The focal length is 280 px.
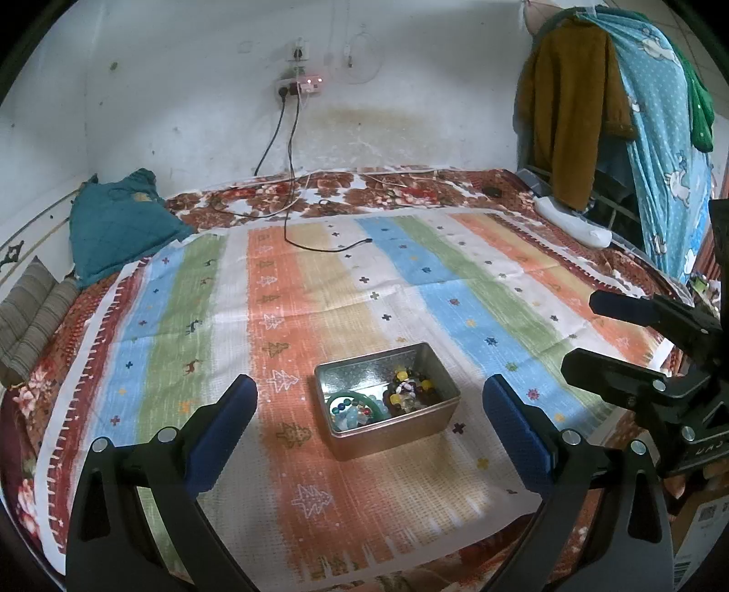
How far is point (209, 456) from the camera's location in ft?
0.22

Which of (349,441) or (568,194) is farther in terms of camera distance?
(568,194)

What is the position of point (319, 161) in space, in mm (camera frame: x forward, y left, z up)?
(1032, 204, 565)

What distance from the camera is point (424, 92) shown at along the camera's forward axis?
0.95m

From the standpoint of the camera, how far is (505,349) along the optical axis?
1.360 ft

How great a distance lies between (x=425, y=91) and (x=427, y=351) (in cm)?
115.8

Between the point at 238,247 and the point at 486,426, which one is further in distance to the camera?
the point at 238,247

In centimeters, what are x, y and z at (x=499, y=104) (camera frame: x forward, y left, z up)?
(104.3, -65.8, 99.2)

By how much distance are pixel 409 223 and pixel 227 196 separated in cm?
67.1

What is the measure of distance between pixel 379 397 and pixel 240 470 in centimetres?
19.2

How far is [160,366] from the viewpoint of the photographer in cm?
33.9

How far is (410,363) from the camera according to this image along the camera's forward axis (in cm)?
35.1

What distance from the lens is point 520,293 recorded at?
0.56 m

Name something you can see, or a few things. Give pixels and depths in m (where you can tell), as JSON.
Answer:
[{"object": "striped cloth", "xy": [319, 292], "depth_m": 0.522}, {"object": "charging cable", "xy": [292, 173]}]

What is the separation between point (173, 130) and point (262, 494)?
1.20 metres

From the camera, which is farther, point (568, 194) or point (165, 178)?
point (568, 194)

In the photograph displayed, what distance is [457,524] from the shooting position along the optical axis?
7.64 inches

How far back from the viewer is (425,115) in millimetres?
1019
